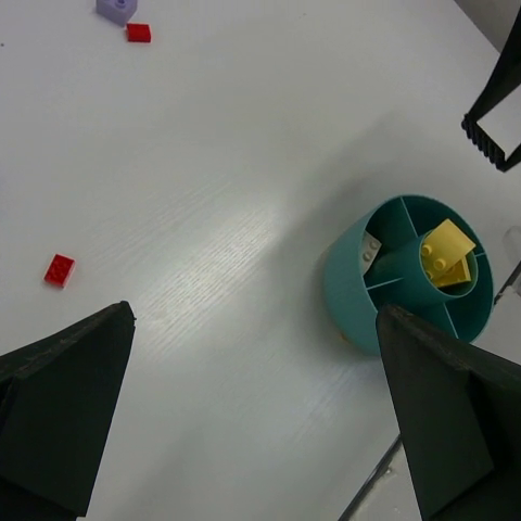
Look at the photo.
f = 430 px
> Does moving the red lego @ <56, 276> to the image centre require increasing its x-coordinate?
yes
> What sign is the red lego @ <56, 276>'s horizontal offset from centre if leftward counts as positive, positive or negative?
positive
